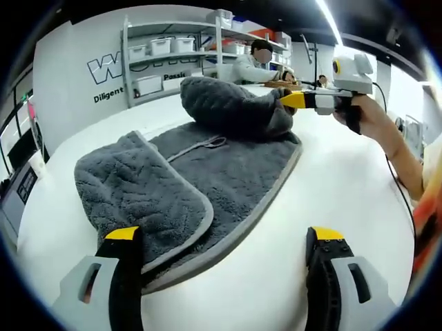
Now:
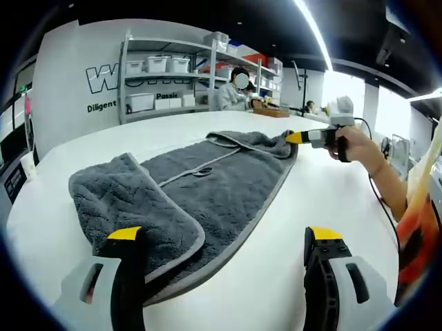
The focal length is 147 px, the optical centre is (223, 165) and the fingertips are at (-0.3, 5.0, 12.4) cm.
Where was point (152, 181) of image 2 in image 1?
[160, 156]
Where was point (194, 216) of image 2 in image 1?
[204, 190]
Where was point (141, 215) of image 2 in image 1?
[145, 196]
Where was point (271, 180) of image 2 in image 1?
[289, 149]
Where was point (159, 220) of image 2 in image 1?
[164, 198]
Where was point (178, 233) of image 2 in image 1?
[182, 214]
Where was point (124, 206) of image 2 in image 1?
[129, 187]
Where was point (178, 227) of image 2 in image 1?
[183, 207]
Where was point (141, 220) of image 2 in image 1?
[144, 203]
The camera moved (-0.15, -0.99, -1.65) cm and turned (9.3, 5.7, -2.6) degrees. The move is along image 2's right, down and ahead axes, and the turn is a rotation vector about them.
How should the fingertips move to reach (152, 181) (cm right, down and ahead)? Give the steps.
In image 1: (160, 156)
Lens distortion: too large to triangulate
Depth by eye ≈ 19.5 cm
Right of the camera ≈ -10.4 cm
Down from the camera ≈ 2.3 cm
From the fingertips = (right, down, depth) − fingertips = (-10.4, 2.3, 19.5) − (-0.3, 5.0, 12.4) = (-10.1, -2.7, 7.1) cm
Between the fingers? no
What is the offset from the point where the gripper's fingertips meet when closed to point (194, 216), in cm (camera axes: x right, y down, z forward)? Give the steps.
In image 1: (204, 190)
Lens distortion: small
With the camera's turn undone = (204, 190) rotated by (-9.3, -5.7, 2.6) degrees = (186, 215)
Parallax in x = 186 − 194 = -8 px, too small to triangulate
Depth by eye ≈ 16.3 cm
Right of the camera ≈ -3.5 cm
Down from the camera ≈ 6.1 cm
From the fingertips = (right, down, depth) − fingertips = (-3.5, 6.1, 16.3) − (-0.3, 5.0, 12.4) = (-3.2, 1.1, 3.9) cm
Between the fingers? no
